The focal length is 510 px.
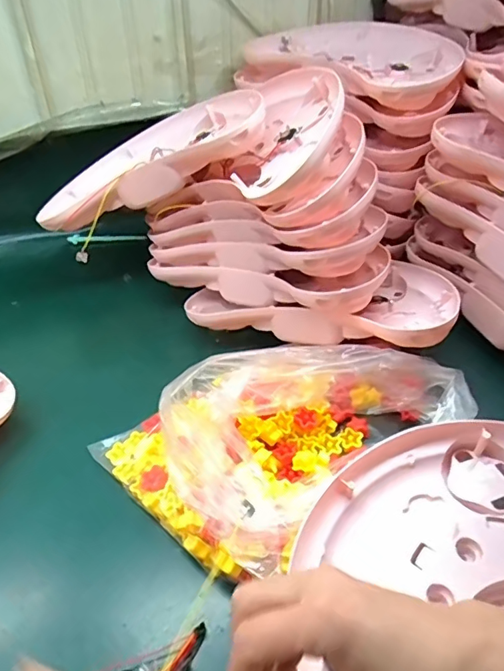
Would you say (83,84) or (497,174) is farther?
(83,84)

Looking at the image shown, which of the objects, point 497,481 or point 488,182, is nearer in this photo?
point 497,481

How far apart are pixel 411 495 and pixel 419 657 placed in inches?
9.01

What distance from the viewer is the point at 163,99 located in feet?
2.770

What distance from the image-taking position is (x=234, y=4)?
796 millimetres

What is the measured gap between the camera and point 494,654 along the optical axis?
25.0 centimetres

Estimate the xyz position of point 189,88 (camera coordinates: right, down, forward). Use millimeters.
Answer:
(-106, -417, 855)

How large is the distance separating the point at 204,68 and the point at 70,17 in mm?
215

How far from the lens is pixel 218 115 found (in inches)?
29.28

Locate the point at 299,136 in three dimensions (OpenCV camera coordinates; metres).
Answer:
(0.057, -0.240, 0.611)

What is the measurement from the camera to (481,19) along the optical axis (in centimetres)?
70.6

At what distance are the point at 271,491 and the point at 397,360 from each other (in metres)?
0.186

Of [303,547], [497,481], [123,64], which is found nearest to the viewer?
[303,547]

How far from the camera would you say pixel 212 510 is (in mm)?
425

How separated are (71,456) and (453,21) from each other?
2.724ft

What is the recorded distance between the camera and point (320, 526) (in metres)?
0.424

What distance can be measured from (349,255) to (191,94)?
496 millimetres

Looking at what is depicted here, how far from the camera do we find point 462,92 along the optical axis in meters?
0.713

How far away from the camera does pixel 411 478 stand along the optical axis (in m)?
0.469

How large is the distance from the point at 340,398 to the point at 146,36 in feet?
2.098

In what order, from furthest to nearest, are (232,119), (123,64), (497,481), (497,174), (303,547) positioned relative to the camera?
1. (123,64)
2. (232,119)
3. (497,174)
4. (497,481)
5. (303,547)

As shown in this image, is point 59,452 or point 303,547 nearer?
point 303,547

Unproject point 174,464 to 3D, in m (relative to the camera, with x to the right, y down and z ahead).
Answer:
(-0.065, 0.109, 0.427)
